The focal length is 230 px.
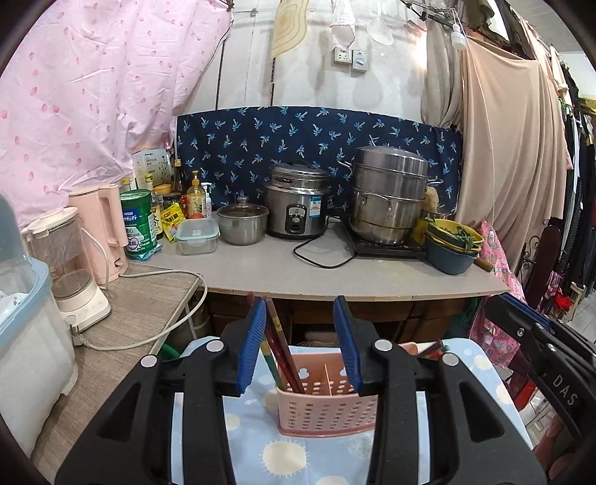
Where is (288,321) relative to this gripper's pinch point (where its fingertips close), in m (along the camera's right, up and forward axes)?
(-0.034, -0.229, 0.599)

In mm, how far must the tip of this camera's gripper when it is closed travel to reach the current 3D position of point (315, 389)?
232

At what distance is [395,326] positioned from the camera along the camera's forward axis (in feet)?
2.677

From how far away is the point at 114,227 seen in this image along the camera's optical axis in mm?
412

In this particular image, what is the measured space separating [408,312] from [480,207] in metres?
0.702

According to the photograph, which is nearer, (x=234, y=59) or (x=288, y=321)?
(x=288, y=321)

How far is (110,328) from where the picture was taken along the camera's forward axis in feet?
1.026

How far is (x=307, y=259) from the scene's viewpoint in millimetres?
698

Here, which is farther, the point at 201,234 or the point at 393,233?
the point at 393,233

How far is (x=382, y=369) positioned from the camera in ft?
0.225

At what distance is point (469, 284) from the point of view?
61.7 centimetres

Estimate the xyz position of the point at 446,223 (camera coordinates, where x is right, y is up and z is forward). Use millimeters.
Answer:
(577, 71, 759)

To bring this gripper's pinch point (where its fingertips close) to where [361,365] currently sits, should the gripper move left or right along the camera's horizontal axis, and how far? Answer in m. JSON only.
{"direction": "right", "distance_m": 0.023}

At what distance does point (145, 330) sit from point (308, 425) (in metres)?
0.329

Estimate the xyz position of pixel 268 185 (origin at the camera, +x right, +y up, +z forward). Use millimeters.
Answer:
(-110, 204, 815)

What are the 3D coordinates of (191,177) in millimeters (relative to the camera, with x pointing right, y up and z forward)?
(-498, 298, 949)

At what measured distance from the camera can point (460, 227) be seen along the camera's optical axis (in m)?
0.645

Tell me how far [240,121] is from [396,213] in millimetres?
775

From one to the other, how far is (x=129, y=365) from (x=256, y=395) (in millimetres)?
224

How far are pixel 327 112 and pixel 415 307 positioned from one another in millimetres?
888

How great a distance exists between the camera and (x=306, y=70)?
0.915 metres

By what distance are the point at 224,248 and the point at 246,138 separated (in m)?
0.536

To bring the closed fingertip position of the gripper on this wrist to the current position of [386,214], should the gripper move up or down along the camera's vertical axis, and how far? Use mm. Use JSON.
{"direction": "up", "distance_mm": 125}

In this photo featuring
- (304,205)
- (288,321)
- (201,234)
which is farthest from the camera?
(304,205)

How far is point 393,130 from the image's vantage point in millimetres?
925

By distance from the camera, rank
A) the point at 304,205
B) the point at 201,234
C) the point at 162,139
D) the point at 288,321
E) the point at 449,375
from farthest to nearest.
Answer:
the point at 162,139
the point at 304,205
the point at 288,321
the point at 201,234
the point at 449,375

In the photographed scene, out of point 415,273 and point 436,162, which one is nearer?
point 415,273
